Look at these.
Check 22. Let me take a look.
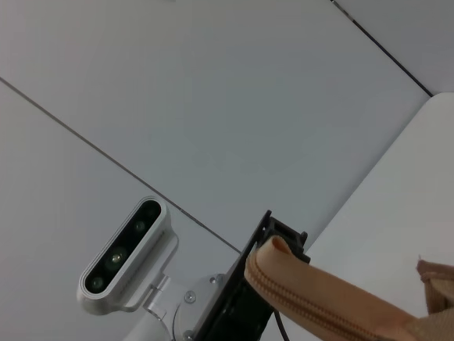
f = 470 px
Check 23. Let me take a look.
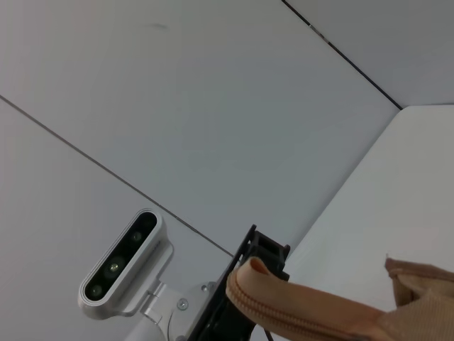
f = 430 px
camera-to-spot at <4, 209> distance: 68.5 cm
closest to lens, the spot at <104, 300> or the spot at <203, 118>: the spot at <104, 300>
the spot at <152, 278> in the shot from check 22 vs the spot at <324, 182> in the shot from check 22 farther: the spot at <324, 182> in the shot from check 22
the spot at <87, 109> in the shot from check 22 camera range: 69.7 cm
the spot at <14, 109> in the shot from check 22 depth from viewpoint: 68.2 cm
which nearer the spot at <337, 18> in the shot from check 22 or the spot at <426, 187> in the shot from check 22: the spot at <426, 187> in the shot from check 22
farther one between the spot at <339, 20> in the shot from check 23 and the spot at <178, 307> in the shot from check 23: the spot at <339, 20> in the shot from check 23
